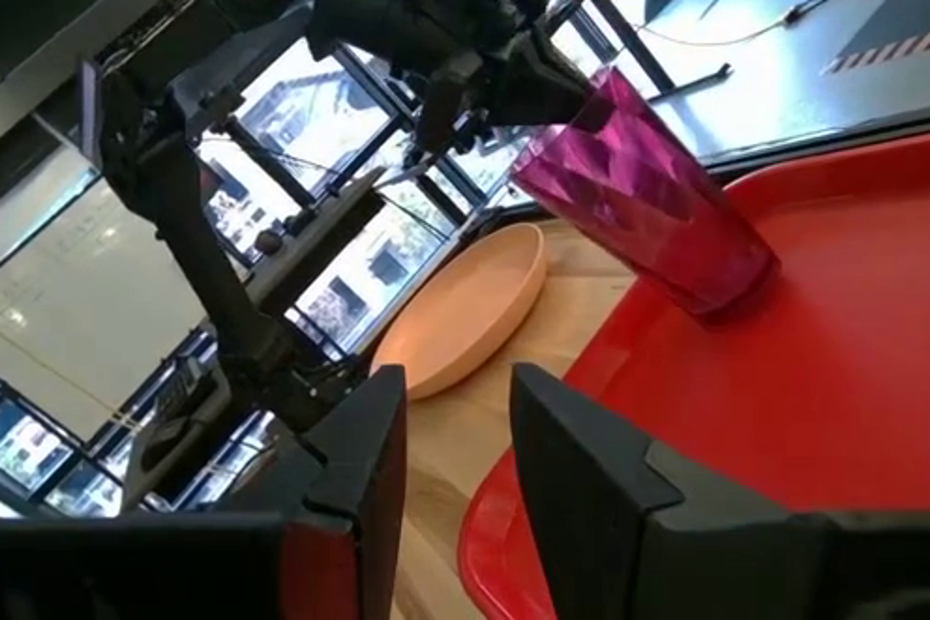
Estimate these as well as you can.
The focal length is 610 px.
[request] Which way must the tray near x=827, y=398 move to reach the cup near x=617, y=178, left or right?
[reply] left
[request] If the robot picked up the cup near x=617, y=178, which way would it have to carry it in the image to reach the tray near x=827, y=398, down or up?
[reply] down
[request] After the gripper moves 0.13 m in its pointing direction, are the fingertips short of the point level with the cup near x=617, y=178?
[reply] yes
